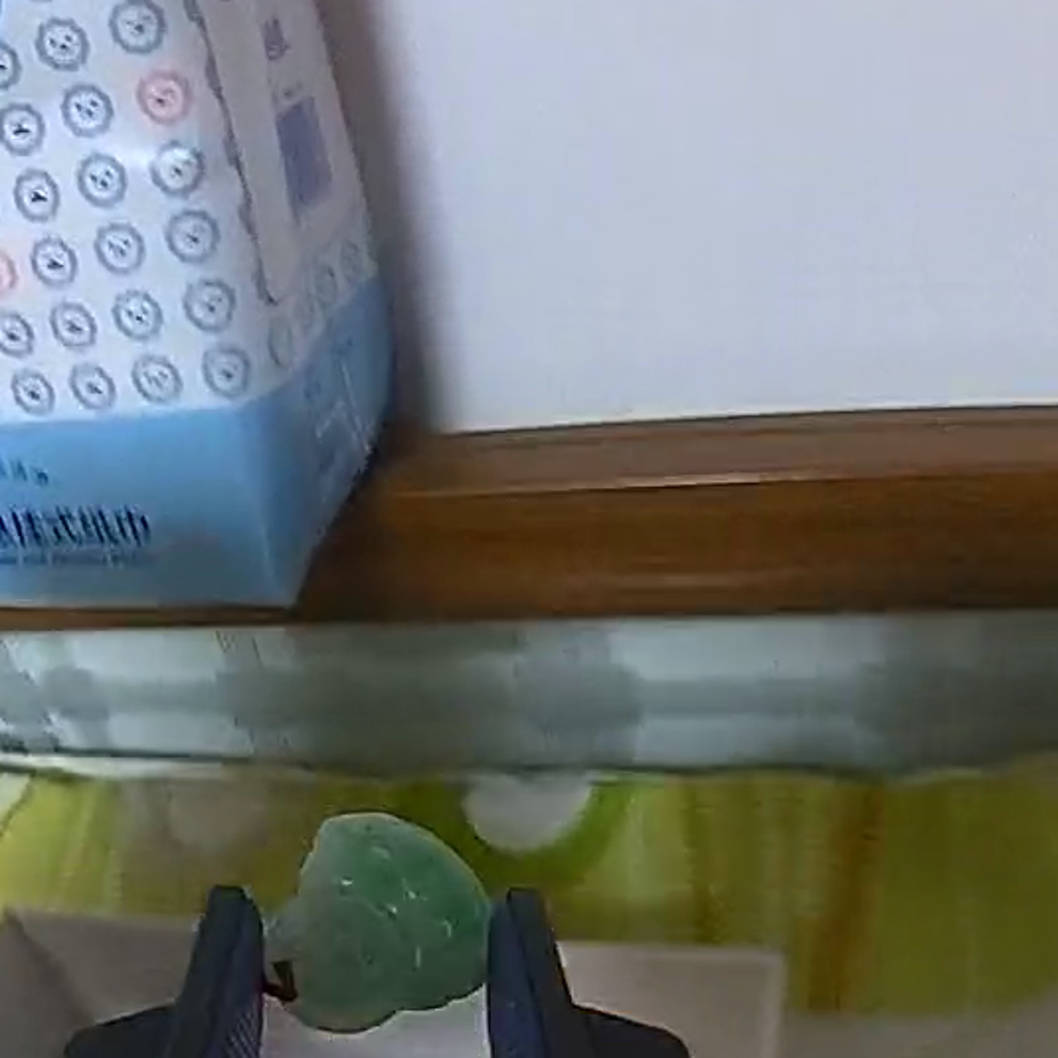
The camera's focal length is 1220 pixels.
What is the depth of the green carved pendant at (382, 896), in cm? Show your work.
Actual span ≈ 2.5 cm
Endpoints: (369, 1029), (391, 814)
Apparent span = √((391 − 369)² + (1029 − 814)²) = 216 px
Distance = focal length × actual span ÷ apparent span = 1220 × 2.5 ÷ 216 = 14.1 cm
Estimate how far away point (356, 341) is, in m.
0.288
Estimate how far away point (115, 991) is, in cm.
29.2
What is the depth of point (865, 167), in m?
0.249
